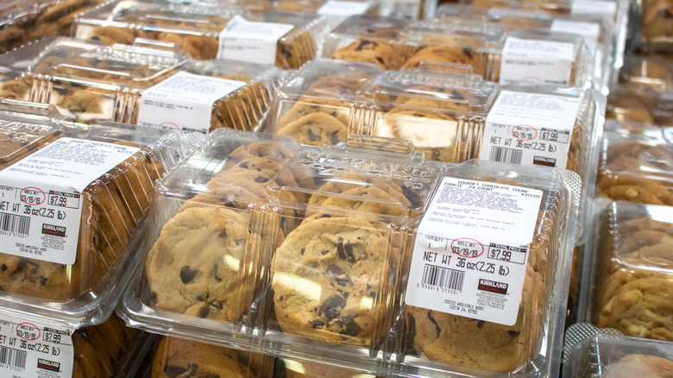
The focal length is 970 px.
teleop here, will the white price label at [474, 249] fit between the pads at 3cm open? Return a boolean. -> False
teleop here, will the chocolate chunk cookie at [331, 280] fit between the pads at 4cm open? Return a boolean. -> False
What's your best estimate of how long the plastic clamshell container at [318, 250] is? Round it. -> 29cm.
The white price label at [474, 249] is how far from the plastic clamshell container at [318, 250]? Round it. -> 10cm.
